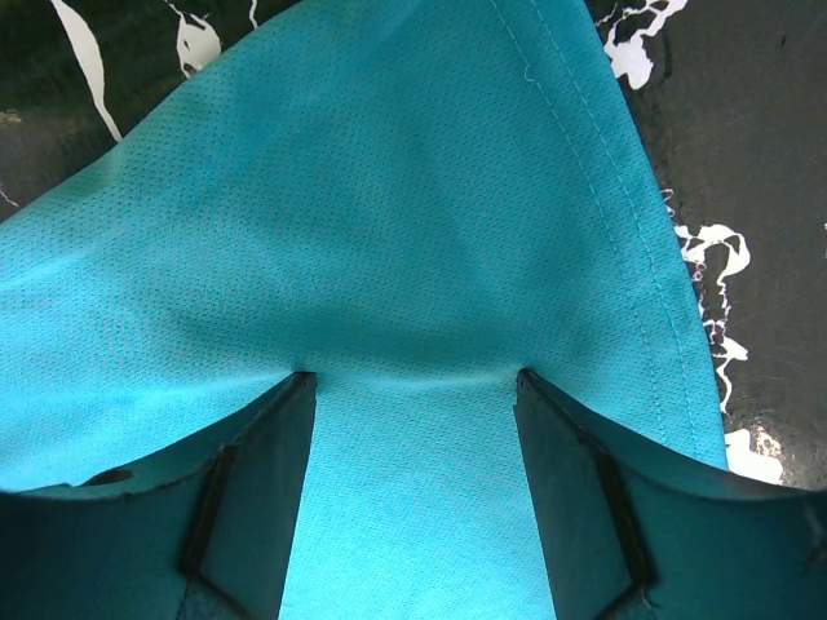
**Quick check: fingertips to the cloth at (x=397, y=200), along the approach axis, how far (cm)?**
2.1 cm

